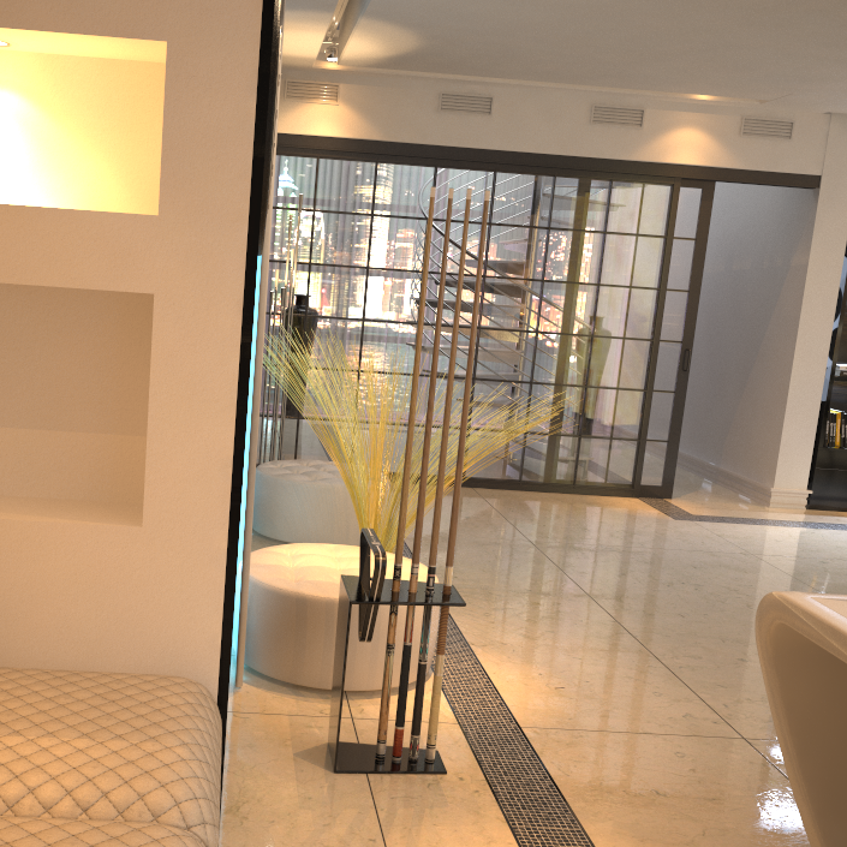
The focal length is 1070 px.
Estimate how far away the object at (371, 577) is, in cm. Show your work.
Opposite edges: (374, 531), (369, 641)
Actual span ≈ 30.8 cm
Span in the image = √((374 - 369)² + (641 - 531)²) = 110 px
Depth = focal length × actual span / span in the image = 1070 × 30.8 / 110 = 299.6 cm
